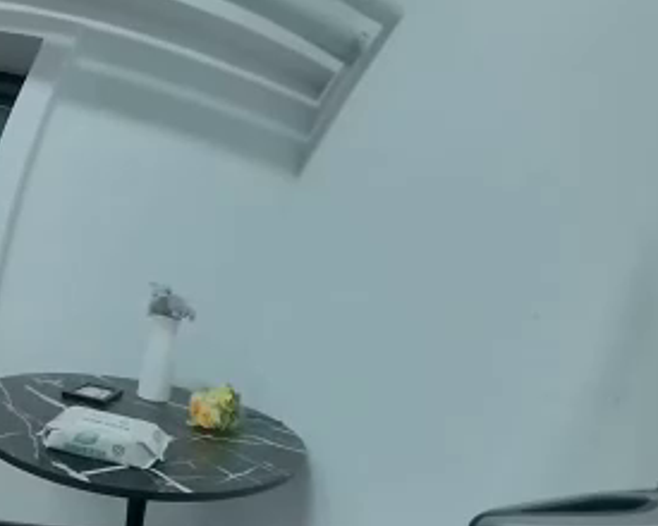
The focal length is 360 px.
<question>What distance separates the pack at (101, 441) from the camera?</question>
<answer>43.1 cm</answer>
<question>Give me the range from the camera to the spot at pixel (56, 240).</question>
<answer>102.9 cm</answer>
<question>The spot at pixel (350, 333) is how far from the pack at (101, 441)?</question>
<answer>59.9 cm</answer>
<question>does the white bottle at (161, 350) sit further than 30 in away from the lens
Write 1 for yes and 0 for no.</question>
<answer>1</answer>
